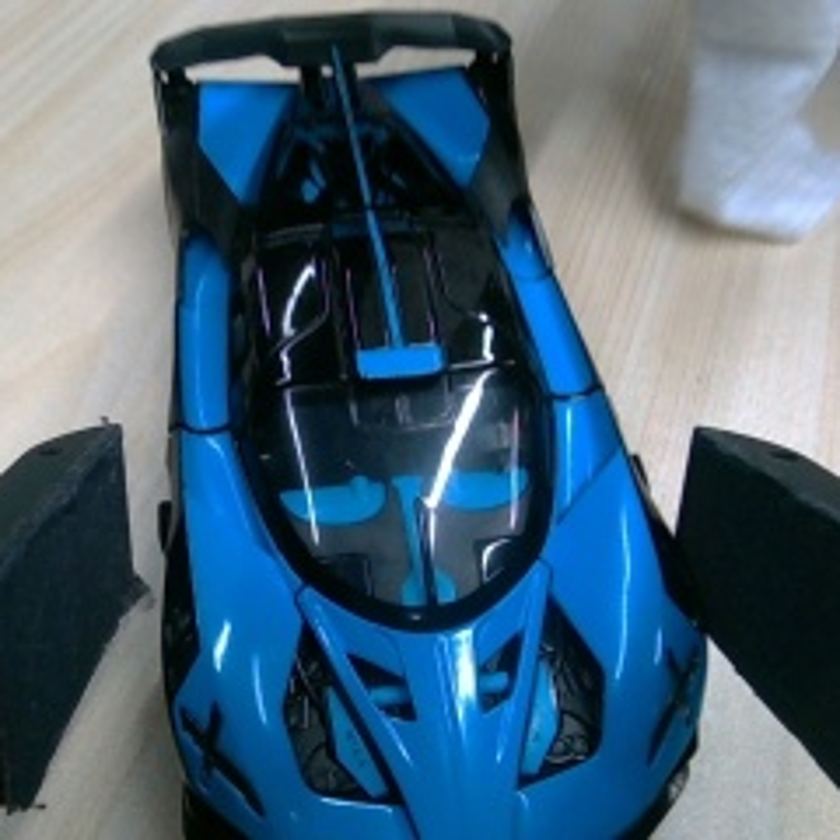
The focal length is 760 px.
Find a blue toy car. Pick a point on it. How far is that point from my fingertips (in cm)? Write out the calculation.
Where the fingertips would meet: at (400, 470), depth ≈ 11.4 cm
Blue toy car: at (435, 652), depth ≈ 9.2 cm
Forward = object depth − fingertip depth = 9.2 − 11.4 = -2.2 cm
Right of the fingertips ≈ 0.3 cm
Down from the fingertips ≈ 2.1 cm
Straight-line distance = √(forward² + right² + down²) = √((-2.2)² + 0.3² + 2.1²) = 3.1 cm
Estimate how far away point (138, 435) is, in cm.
13.4
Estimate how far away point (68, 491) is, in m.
0.079
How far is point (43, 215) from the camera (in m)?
0.164
